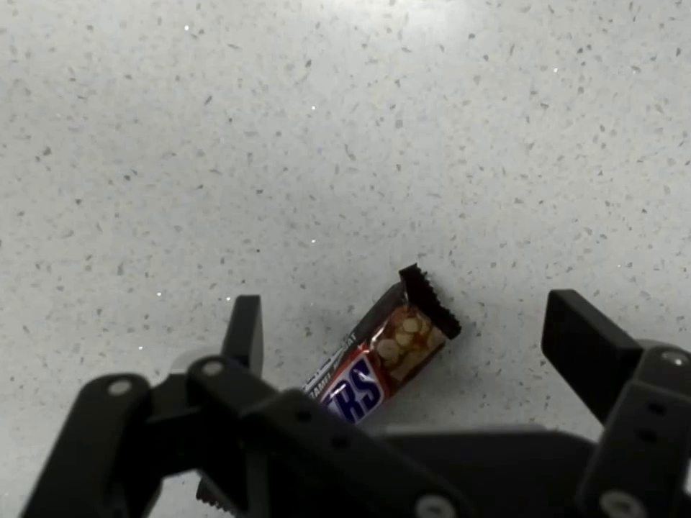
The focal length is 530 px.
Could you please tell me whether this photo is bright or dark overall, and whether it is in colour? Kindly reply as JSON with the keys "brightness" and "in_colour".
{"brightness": "bright", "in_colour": true}
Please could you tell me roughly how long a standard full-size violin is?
About 60 cm (23.5 inches)
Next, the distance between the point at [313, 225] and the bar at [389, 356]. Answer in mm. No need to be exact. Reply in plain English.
Looks like 59 mm.
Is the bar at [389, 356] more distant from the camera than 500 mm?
no
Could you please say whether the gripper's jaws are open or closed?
The gripper's jaws are open.
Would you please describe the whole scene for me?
A snack in a brown wrapper, with red, white and blue printing and a picture of nuts, lies on a pale speckled surface. The black fingers of a gripper reach in from the bottom of the view, partly covering it. The rest of the surface in view is clear.
